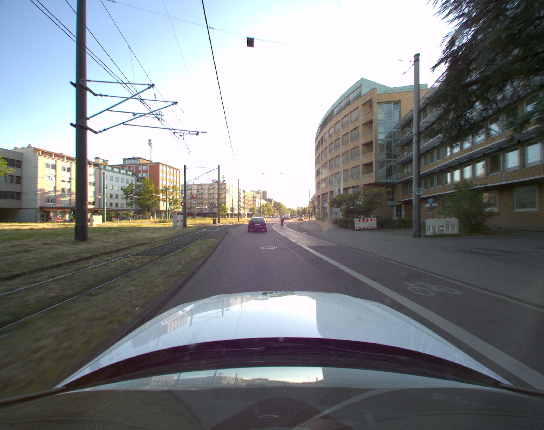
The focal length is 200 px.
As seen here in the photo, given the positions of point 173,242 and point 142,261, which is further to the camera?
point 173,242

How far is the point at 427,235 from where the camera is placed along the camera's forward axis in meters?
12.7

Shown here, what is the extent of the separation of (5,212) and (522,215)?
314ft

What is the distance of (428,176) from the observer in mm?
26750

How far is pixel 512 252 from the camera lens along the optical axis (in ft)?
23.4

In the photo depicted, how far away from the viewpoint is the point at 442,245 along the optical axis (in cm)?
894

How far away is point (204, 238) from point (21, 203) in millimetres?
70631

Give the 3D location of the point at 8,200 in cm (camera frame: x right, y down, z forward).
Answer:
(-6411, -319, 4881)

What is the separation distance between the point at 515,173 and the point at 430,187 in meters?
11.3

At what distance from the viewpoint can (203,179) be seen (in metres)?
24.4

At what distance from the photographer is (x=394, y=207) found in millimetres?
38306

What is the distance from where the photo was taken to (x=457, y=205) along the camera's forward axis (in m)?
13.0

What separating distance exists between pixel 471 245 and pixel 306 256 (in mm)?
7483

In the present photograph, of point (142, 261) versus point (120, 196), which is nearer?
point (142, 261)

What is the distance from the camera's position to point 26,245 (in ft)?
22.8

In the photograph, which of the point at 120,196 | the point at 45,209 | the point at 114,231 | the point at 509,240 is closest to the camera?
the point at 509,240

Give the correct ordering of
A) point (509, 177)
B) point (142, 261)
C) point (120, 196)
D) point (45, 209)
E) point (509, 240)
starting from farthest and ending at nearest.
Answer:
point (120, 196), point (45, 209), point (509, 177), point (509, 240), point (142, 261)

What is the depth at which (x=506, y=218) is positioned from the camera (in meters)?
16.1

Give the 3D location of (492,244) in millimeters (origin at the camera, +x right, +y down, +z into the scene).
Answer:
(9476, 1341, 8899)

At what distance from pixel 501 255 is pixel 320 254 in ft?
19.4

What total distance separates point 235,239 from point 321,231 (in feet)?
30.5

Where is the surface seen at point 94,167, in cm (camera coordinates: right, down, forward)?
(-5579, -1397, 6252)

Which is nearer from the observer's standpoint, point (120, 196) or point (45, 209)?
point (45, 209)
